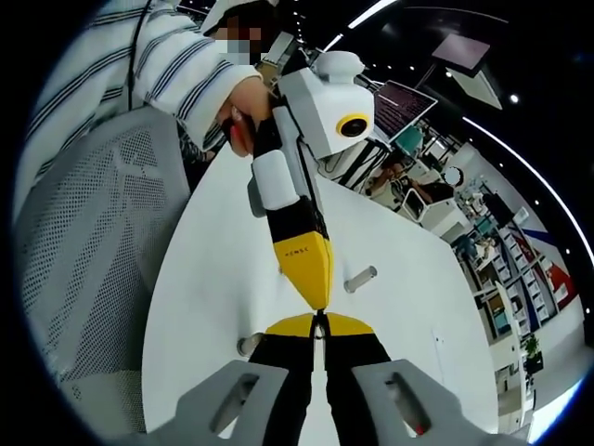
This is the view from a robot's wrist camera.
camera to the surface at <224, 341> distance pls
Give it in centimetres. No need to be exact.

It's 19cm away.

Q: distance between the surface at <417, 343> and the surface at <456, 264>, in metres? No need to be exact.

About 0.70m.

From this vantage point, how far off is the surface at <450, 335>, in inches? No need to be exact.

About 16in.

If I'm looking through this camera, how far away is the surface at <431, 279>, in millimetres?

Somewhere near 538mm.

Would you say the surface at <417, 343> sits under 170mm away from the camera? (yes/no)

No

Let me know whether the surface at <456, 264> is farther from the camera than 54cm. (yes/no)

Yes

